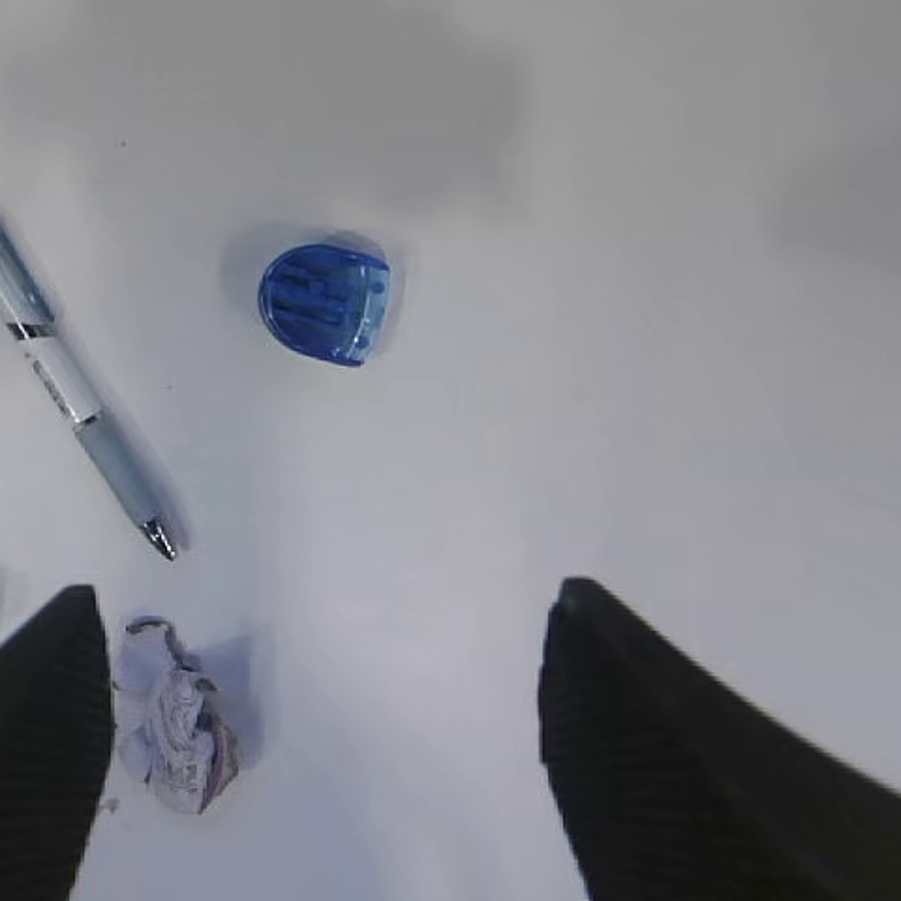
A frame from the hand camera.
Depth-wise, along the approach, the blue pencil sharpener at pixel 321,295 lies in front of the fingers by 18.6 centimetres.
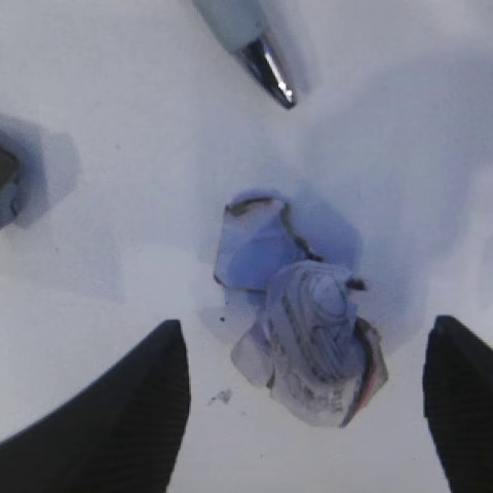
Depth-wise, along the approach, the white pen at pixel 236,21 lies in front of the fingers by 0.8 centimetres.
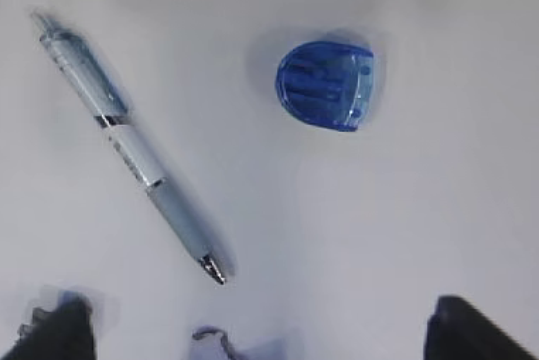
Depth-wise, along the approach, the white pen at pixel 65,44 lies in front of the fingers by 21.1 centimetres.
